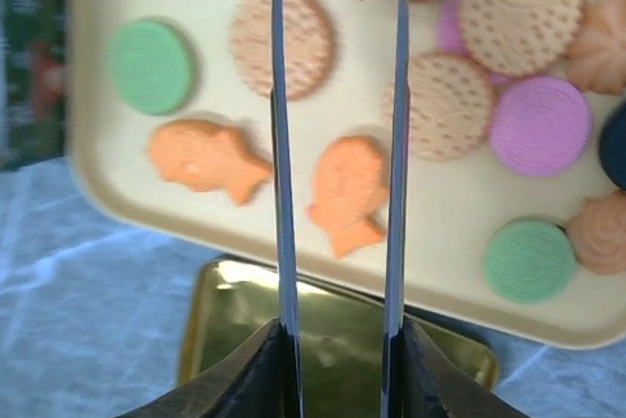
1. Would pushing the orange fish cookie near (348, 191) to the right, as seen from the camera, move it toward the pale orange cookie near (453, 93)?
Yes.
2. To get the pale orange cookie near (453, 93) out of the picture by the shortest sideways route, do I slide it left or right?
Right.
